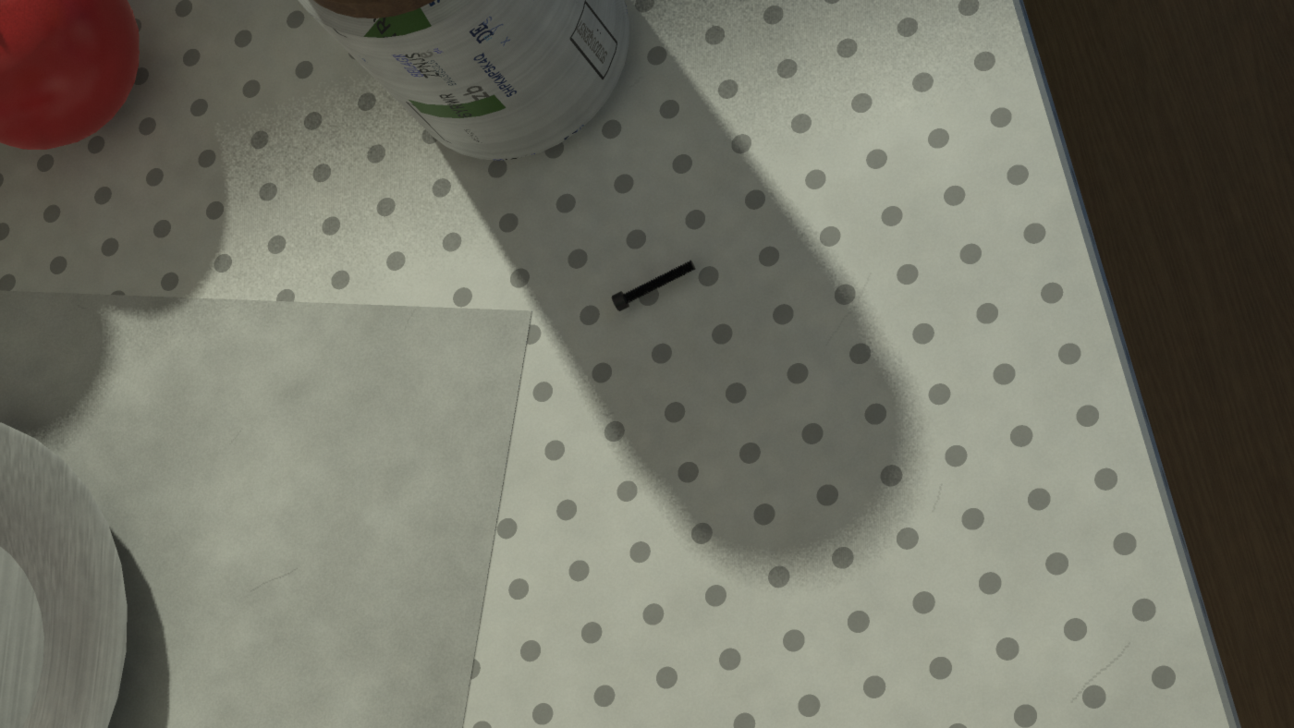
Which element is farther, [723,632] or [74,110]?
[74,110]

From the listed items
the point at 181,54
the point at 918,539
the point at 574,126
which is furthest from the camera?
the point at 181,54

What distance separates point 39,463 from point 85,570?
46mm

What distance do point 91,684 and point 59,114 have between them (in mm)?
209

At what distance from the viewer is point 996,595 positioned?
0.822 meters

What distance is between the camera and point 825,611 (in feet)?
2.751

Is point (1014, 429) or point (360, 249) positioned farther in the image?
point (360, 249)

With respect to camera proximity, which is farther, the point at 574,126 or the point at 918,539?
the point at 574,126

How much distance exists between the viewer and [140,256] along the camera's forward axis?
968 millimetres

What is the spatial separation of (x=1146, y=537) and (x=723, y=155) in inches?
8.01

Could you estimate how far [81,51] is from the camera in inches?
37.00

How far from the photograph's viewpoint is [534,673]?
864 millimetres

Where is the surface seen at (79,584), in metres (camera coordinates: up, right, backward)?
(-0.078, -0.202, -0.917)

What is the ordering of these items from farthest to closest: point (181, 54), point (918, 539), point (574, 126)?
point (181, 54)
point (574, 126)
point (918, 539)

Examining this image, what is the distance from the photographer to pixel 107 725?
89.1 centimetres

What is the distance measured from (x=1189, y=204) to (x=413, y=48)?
93.4cm

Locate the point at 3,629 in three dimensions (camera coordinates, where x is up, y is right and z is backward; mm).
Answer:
(-96, -232, -930)

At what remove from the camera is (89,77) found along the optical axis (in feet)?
3.098

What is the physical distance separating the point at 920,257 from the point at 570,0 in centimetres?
14.6

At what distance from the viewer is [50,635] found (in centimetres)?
92.2

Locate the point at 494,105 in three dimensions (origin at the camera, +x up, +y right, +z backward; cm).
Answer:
(8.8, -5.2, -88.2)

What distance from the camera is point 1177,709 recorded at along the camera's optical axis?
0.793 m

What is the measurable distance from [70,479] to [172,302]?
0.077 metres
